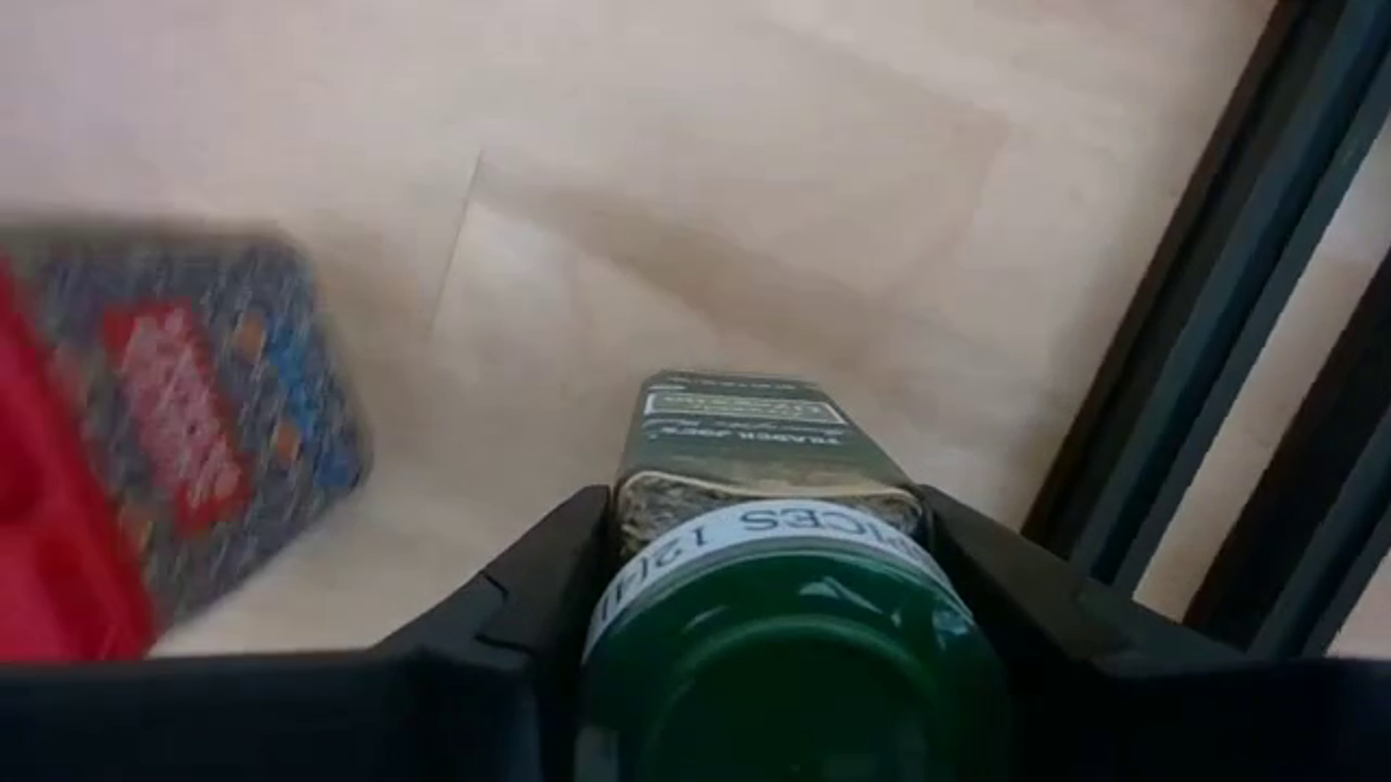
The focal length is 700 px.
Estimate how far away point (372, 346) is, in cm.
16.1
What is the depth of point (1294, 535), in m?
0.167
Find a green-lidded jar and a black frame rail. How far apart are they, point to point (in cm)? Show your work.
Green-lidded jar: at (790, 659), depth ≈ 6.2 cm
Black frame rail: at (1307, 109), depth ≈ 14.4 cm
Difference in the image plane ≈ 14.4 cm
Depth difference = 14.4 - 6.2 = 8.2 cm
Distance = √(difference in the image plane² + depth difference²) = √(14.4² + 8.2²) = 16.6 cm
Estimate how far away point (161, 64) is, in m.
0.147
